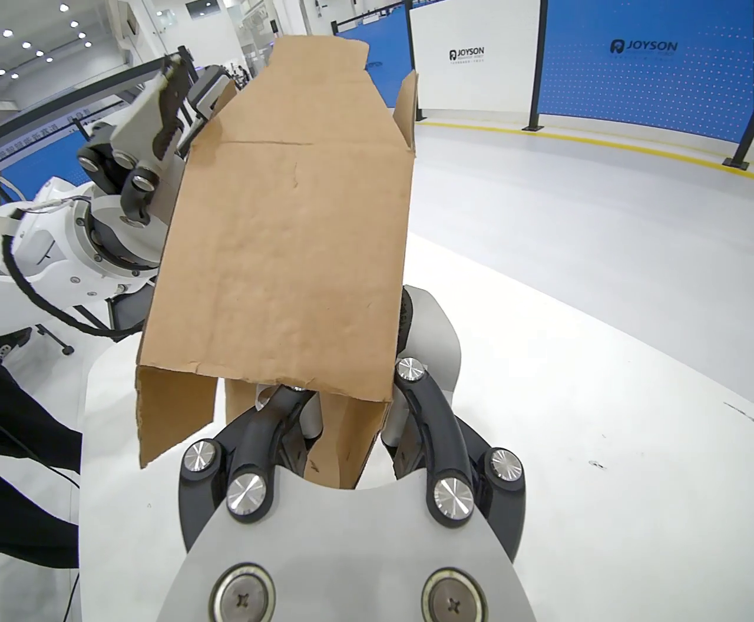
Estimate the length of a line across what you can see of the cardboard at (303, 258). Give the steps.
Actual size ≈ 8.8 cm
Opposite edges: (166, 244), (402, 269)
Apparent size = √((402 − 166)² + (269 − 244)²) = 237 px
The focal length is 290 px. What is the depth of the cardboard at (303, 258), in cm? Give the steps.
Distance from the camera = focal length × actual size / apparent size = 290 × 8.8 / 237 = 10.8 cm
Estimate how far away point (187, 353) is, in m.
0.097
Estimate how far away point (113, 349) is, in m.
0.492
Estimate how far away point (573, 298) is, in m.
1.160
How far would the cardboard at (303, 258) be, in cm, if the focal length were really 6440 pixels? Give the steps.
Distance from the camera = focal length × actual size / apparent size = 6440 × 8.8 / 237 = 239.1 cm
